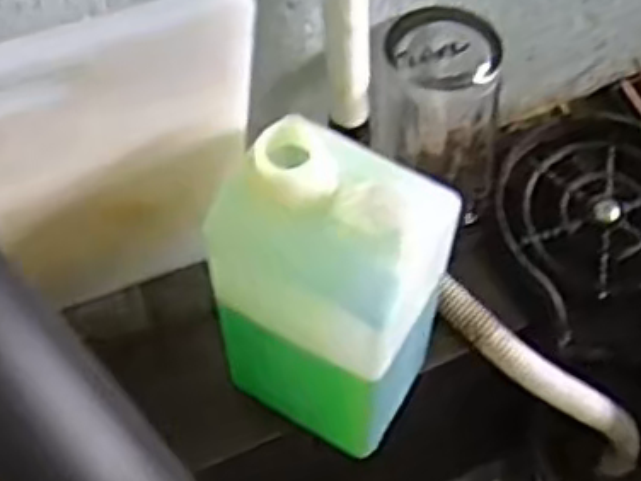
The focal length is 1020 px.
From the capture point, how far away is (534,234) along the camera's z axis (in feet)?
1.911

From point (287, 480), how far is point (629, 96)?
1.224ft

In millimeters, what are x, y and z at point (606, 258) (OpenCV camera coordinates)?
(164, 10, 577)

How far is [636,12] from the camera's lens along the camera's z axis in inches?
23.70

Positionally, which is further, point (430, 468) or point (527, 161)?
point (430, 468)

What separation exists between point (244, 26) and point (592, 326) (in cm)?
32.2

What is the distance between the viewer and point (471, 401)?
0.759m

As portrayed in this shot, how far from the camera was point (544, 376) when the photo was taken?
22.05 inches

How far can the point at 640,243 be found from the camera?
57.9 cm

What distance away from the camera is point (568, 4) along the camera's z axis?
1.864ft

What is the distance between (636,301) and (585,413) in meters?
0.071

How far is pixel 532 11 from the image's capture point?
55.6 cm

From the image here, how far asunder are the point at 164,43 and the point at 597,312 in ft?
1.096

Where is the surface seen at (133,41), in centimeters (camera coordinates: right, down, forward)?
(-6.1, -6.5, 33.2)

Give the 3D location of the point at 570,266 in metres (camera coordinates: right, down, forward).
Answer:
(0.144, 0.015, 0.581)

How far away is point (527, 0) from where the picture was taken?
548 mm

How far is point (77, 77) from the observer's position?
33.7 centimetres

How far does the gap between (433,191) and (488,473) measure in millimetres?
399

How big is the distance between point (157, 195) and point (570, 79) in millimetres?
298
